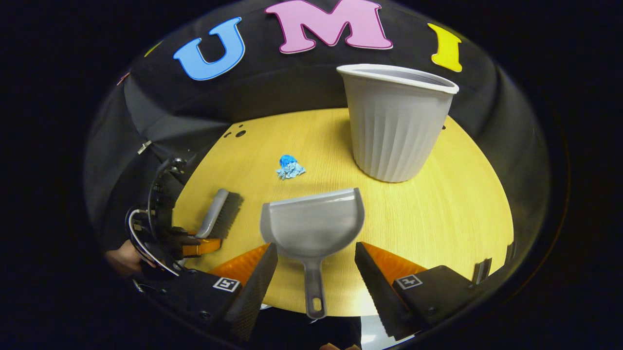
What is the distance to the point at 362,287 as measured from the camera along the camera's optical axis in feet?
0.656

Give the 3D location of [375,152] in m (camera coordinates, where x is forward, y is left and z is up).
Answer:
(0.273, -0.120, 0.057)

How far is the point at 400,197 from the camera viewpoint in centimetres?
30.7

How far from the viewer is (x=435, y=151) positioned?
35.8cm

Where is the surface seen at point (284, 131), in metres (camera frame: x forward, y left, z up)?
(0.520, 0.097, 0.189)

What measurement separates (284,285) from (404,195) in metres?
0.328

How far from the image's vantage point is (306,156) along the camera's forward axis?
1.424 feet

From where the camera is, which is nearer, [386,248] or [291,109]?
[386,248]

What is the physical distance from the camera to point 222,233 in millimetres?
308

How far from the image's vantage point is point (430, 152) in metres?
0.242

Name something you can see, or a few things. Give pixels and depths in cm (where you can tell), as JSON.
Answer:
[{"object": "yellow wooden table", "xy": [438, 218], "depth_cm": 24.7}, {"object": "blue crumpled trash", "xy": [290, 167], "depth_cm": 38.7}, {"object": "grey dustpan", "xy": [314, 223], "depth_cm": 28.6}, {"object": "ribbed white garbage bin", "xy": [396, 126], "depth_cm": 19.7}, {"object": "broom", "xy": [221, 214]}]

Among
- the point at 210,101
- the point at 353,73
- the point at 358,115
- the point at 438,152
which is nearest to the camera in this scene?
the point at 353,73

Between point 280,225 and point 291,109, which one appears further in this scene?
point 291,109

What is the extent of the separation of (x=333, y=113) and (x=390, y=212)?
1.544ft

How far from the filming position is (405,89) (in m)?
0.133

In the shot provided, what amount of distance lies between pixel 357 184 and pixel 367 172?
3.9cm

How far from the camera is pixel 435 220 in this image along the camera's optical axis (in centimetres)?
24.6

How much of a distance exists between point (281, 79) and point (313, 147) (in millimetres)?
311
